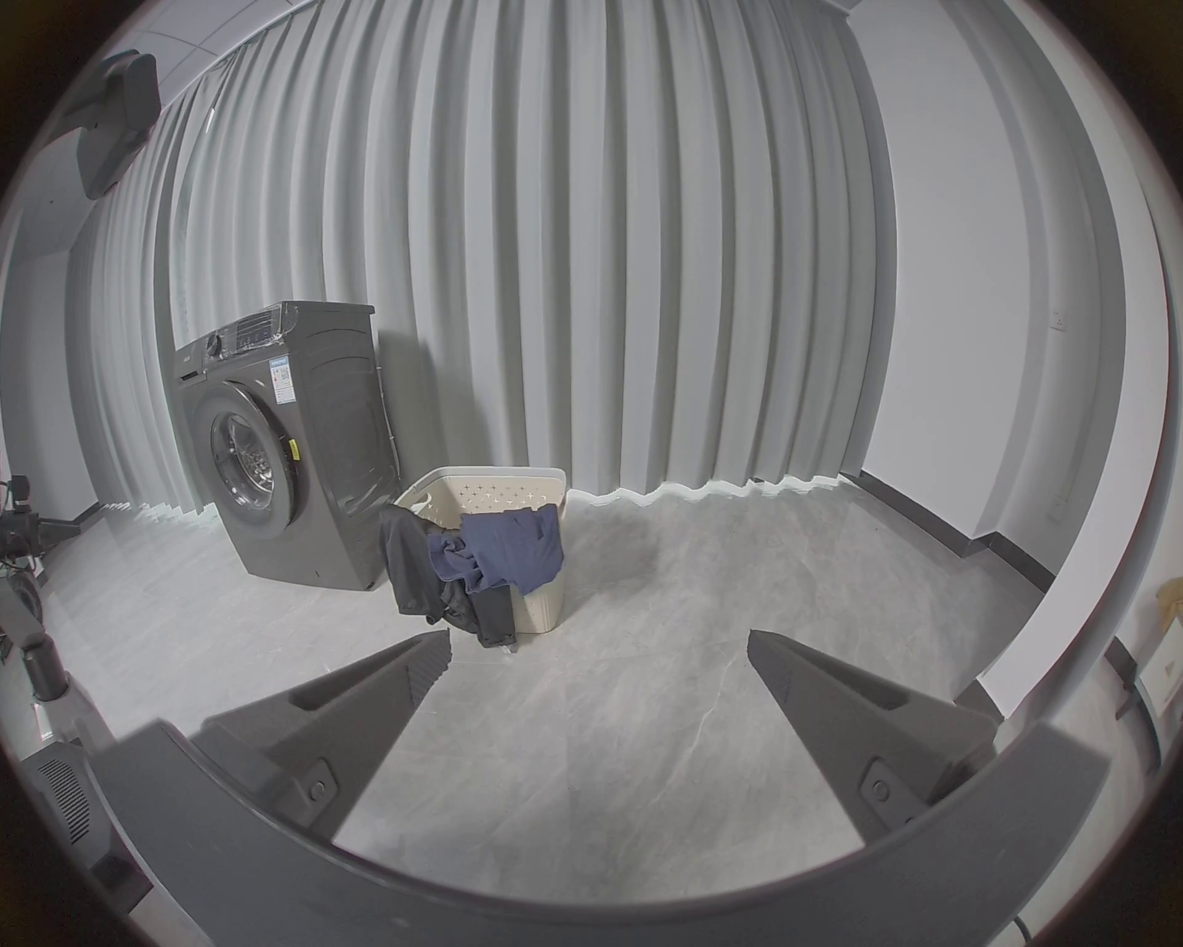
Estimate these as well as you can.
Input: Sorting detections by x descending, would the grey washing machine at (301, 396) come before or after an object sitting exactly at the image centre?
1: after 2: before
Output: 1
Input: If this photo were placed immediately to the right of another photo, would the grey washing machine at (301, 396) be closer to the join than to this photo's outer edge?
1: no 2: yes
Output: 2
